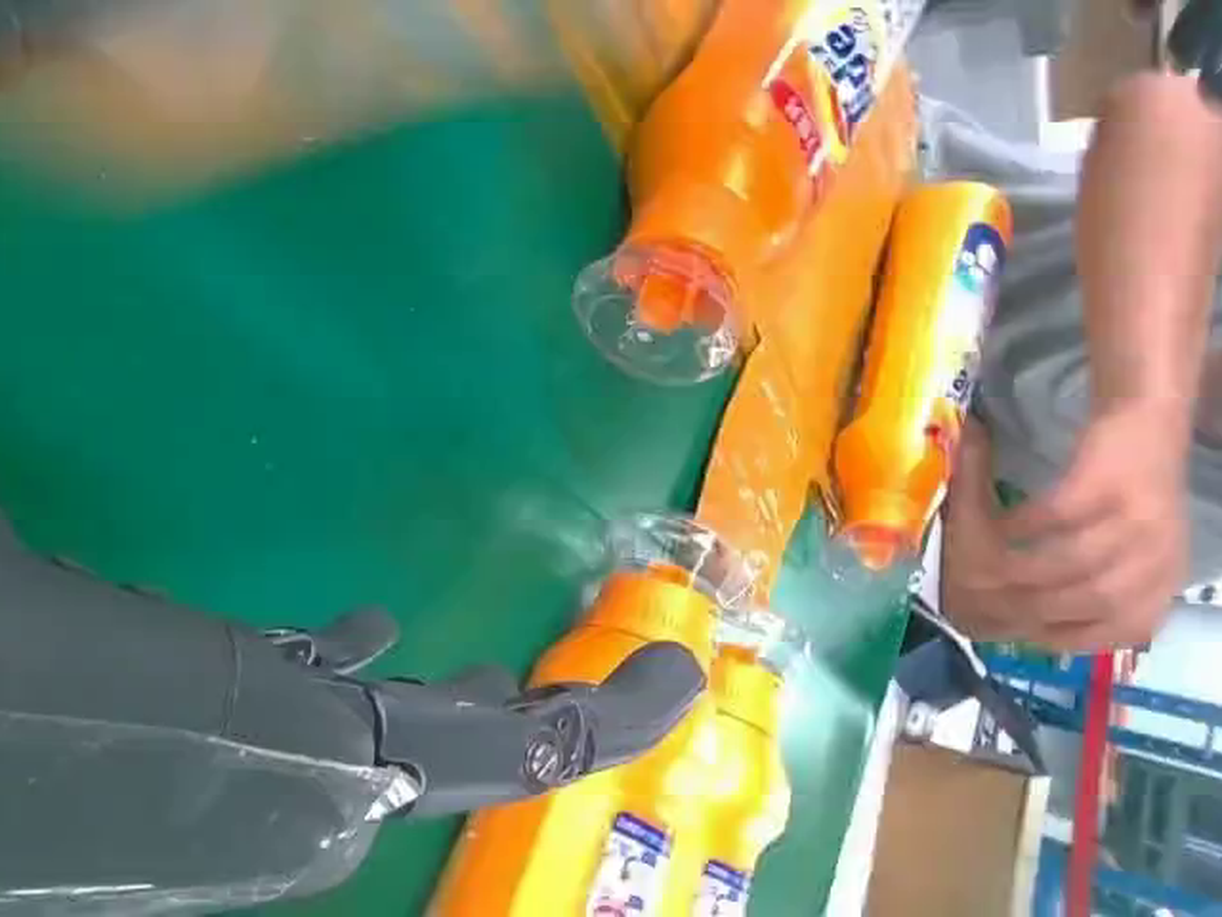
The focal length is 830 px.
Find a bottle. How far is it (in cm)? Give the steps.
Pixel: (951, 220)
Opposite edges: (865, 565), (966, 181)
Size in pixels = sqrt((966 - 865)^2 + (565 - 181)^2) = 397 px
True size: about 27.6 cm
Distance from the camera = focal length * true size / size in pixels = 830 * 27.6 / 397 = 57.7 cm
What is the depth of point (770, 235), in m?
0.326
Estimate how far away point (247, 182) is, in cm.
21.7
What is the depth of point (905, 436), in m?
0.522
